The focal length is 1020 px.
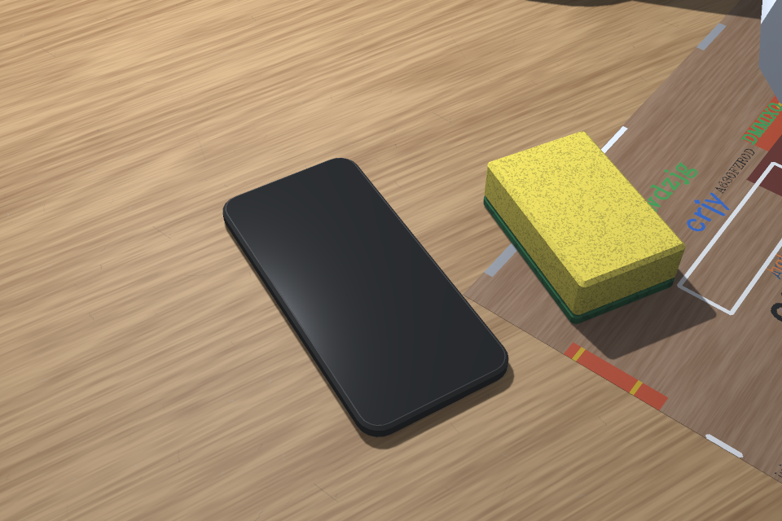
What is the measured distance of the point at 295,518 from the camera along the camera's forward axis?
16.09 inches

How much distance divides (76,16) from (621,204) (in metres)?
0.355

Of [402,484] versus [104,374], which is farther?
[104,374]

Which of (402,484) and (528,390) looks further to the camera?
(528,390)

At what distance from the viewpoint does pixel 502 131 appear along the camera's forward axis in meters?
0.560

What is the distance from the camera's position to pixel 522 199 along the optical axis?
1.589 feet

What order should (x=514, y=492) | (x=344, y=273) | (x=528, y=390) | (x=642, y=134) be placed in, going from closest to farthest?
(x=514, y=492) → (x=528, y=390) → (x=344, y=273) → (x=642, y=134)

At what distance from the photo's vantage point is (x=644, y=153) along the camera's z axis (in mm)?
549

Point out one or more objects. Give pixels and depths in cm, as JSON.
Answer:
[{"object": "sponge", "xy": [582, 226], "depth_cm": 47.3}]

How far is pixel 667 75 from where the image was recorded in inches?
23.35

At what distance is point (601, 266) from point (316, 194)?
0.488 feet

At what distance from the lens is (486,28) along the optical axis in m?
0.620

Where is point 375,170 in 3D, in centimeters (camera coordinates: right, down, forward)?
(-0.8, -4.8, 53.9)

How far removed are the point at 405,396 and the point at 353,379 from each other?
0.024 m

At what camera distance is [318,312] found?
46.7 centimetres

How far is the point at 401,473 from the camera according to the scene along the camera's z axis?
42.2 centimetres

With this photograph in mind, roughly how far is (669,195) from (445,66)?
15.4 cm

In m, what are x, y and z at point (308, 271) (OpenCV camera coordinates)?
(-0.039, 0.005, 0.482)
